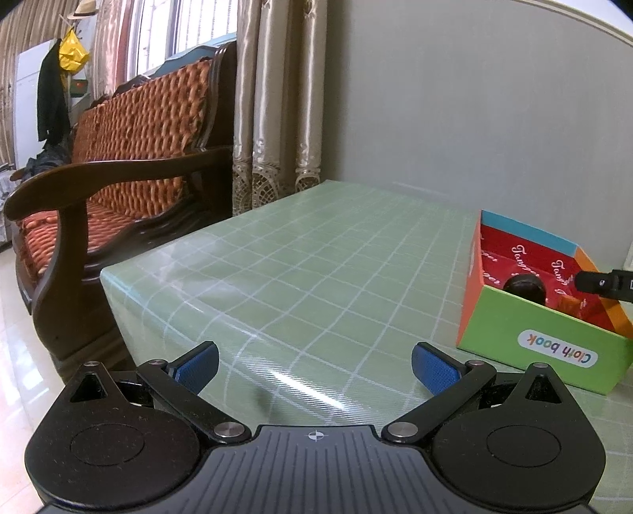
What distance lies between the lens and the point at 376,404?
15.4 cm

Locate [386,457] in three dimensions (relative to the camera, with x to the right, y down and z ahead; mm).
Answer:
(15, 38, 51)

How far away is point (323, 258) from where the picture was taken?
0.314m

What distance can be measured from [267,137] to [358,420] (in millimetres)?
602

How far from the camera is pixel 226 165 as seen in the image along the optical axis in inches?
26.94

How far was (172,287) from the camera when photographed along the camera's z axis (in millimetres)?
244

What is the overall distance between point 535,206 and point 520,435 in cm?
62.1

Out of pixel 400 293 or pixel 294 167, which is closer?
pixel 400 293

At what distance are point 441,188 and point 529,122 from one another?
0.259 meters

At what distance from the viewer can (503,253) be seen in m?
0.354

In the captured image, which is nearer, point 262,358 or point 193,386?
point 193,386

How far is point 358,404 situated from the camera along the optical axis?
155 millimetres

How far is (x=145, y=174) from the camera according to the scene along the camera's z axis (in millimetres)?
502

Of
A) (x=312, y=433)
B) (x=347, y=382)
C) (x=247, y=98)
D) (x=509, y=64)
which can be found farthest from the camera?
(x=247, y=98)

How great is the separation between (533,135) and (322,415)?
2.055 ft

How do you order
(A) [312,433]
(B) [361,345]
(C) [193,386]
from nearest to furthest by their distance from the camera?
1. (A) [312,433]
2. (C) [193,386]
3. (B) [361,345]

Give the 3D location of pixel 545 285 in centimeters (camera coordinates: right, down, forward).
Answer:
(29.5, 1.5, 29.5)

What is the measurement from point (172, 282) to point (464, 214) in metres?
0.528

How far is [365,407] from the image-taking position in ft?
0.503

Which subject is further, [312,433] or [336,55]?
[336,55]

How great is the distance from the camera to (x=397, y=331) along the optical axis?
0.713 ft

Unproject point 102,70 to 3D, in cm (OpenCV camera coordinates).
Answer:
(-126.8, -119.9, 107.4)

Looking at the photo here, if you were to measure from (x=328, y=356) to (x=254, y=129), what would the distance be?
22.64 inches
